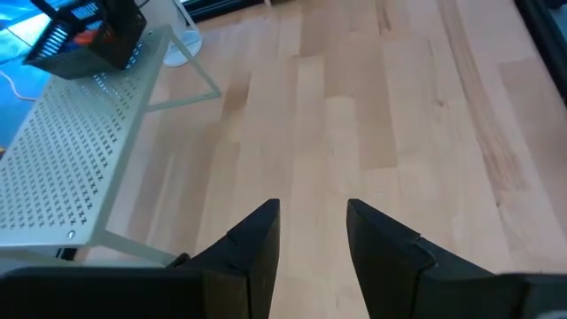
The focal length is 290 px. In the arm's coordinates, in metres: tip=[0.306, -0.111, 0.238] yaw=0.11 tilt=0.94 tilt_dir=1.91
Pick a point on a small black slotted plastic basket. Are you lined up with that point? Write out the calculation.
Small black slotted plastic basket: pixel (73, 61)
Going straight down, the gripper lands at: (365, 294)
Offset right in the image ≈ -0.317 m
Offset up in the image ≈ 0.266 m
Image right, in the arm's axes = (cos(yaw), sin(yaw)) = (cos(0.11), sin(0.11)) = (0.994, 0.110)
Image up, in the arm's axes = (-sin(yaw), cos(yaw)) = (-0.110, 0.994)
Move = offset right * image right + offset up * image up = -0.317 * (0.994, 0.110) + 0.266 * (-0.110, 0.994) = (-0.344, 0.230) m
Goal = tip + move = (0.306, -0.111) + (-0.344, 0.230) = (-0.038, 0.119) m
Distance to move = sqrt((-0.344)^2 + 0.230^2) = 0.414 m
Lined up (within 0.02 m)? 0.414 >= 0.02, so no
